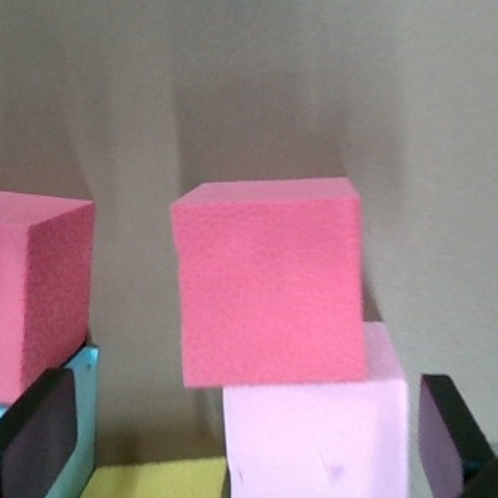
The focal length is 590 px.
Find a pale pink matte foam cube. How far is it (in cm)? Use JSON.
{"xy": [316, 451], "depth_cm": 18.9}
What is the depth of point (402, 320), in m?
0.245
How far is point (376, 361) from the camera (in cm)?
20.3
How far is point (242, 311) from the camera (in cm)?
17.7
